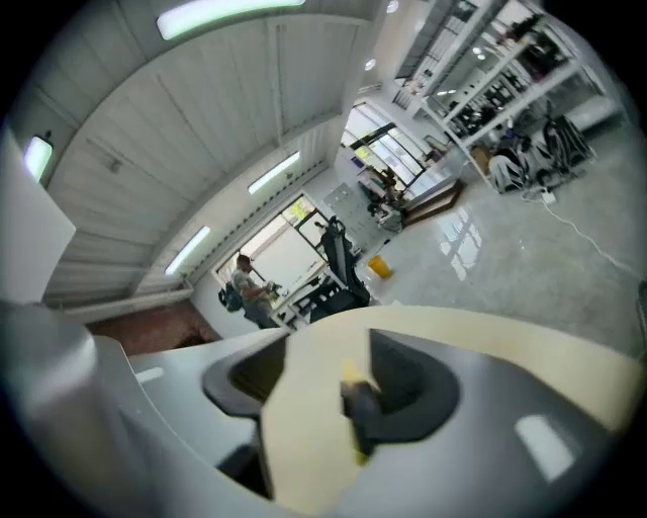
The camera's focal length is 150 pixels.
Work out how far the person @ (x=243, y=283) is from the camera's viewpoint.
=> Close to 177 centimeters.
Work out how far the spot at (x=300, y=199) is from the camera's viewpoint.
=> Close to 424 centimeters.
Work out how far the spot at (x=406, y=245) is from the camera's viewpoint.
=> Close to 229 centimeters.
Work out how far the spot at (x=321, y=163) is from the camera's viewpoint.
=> Close to 425 centimeters.
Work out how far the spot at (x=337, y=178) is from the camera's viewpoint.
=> Close to 428 centimeters.
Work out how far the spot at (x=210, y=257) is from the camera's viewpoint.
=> Close to 365 centimeters.
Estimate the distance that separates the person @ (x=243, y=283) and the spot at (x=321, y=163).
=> ~414 centimeters
